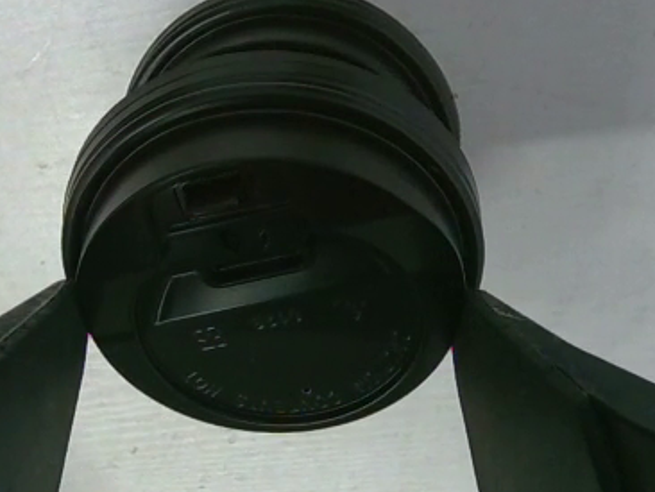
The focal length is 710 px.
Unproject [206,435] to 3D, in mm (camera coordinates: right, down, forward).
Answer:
(-42, 66, 247)

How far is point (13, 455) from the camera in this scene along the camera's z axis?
10.6 centimetres

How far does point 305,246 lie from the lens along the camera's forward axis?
0.428ft

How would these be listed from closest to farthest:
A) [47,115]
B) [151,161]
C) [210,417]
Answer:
1. [151,161]
2. [210,417]
3. [47,115]

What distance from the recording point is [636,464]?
0.255 ft

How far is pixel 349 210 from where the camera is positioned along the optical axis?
0.12 metres

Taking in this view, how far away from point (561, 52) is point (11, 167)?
0.492 ft

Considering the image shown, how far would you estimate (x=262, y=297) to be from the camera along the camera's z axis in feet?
0.45

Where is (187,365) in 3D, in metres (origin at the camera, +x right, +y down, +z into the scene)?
(-0.030, 0.026, 0.151)

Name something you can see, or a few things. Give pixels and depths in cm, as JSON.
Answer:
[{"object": "takeout coffee", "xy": [272, 238], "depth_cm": 12.9}]

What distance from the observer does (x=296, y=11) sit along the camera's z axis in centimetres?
15.4

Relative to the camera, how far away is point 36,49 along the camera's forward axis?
0.18 meters

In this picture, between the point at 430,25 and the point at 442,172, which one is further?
the point at 430,25

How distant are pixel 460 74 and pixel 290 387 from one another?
3.42 inches

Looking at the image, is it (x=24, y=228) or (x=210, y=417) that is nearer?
(x=210, y=417)

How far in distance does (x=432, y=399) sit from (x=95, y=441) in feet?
0.39

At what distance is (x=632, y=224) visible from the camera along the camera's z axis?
19.7 cm

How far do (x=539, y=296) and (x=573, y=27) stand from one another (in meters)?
0.08
